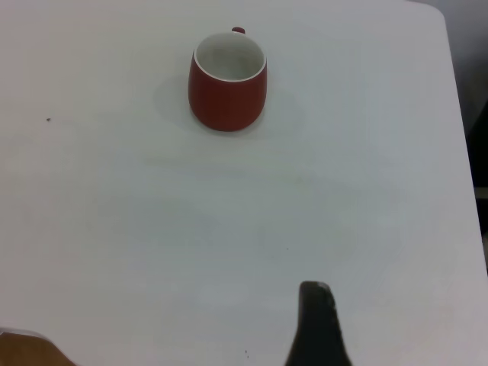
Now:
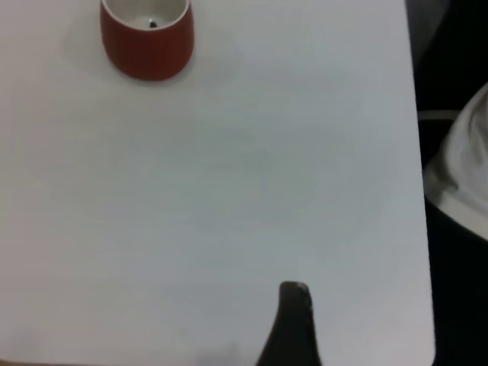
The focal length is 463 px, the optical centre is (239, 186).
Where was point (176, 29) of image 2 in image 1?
[252, 84]
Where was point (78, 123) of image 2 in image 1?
[158, 161]
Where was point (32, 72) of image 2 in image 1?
[123, 118]
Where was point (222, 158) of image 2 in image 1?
[283, 199]
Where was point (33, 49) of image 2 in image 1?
[127, 100]
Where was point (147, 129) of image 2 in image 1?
[217, 170]
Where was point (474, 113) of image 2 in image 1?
out of view
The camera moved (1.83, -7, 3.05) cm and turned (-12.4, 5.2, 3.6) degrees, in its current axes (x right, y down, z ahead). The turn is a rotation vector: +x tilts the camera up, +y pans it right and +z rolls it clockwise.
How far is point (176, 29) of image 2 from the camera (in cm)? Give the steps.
Match in image 1: (252, 84)
Lens distortion: small
With the camera's turn undone = (252, 84) rotated by (12.4, -5.2, -3.6) degrees = (199, -28)
Shift in y = -28 - 29 = -57 px
Pixels from centre = -28 - 186 = -214 px
Depth = (focal length × move down - pixels from centre × move ahead) / shift = (463 × (-7) - (-214) × 3.05) / (-57) = (-3241 - (-652.7)) / (-57) = -2588.3 / (-57) = 45.4 cm
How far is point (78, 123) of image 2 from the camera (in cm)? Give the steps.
Match in image 1: (158, 161)
Lens distortion: small
With the camera's turn undone = (158, 161) rotated by (12.4, -5.2, -3.6) degrees = (105, 63)
Shift in y = 63 - 123 = -60 px
Pixels from centre = 63 - 186 = -123 px
Depth = (focal length × move down - pixels from centre × move ahead) / shift = (463 × (-7) - (-123) × 3.05) / (-60) = (-3241 - (-375.15)) / (-60) = -2865.85 / (-60) = 47.8 cm
